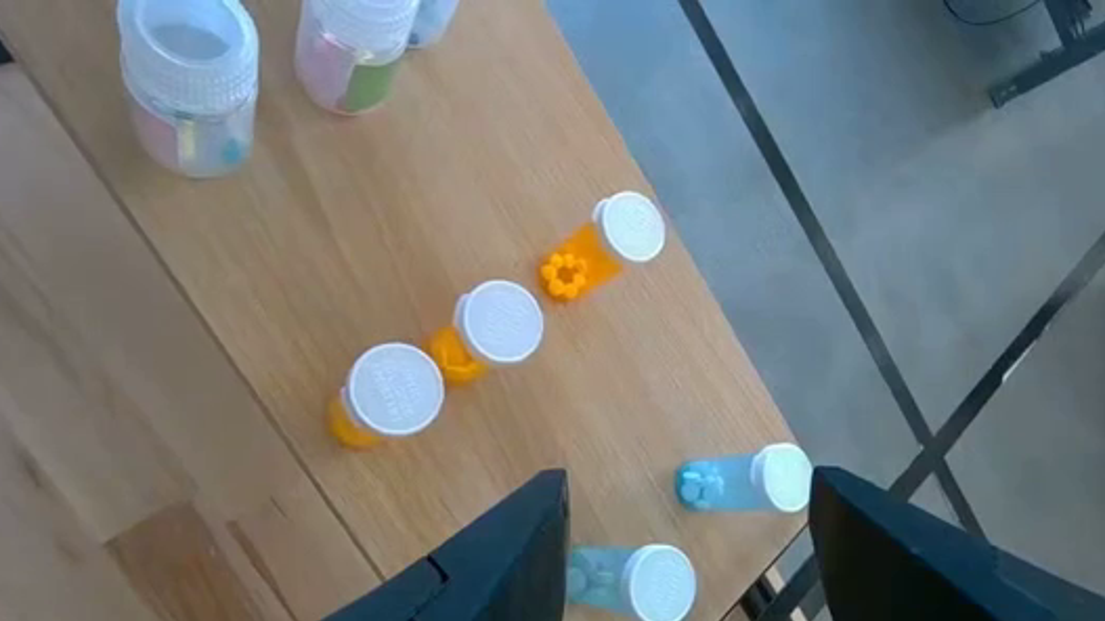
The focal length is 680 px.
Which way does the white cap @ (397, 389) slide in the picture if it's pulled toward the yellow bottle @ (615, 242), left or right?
right

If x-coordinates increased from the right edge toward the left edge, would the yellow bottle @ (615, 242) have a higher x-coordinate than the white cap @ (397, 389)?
no

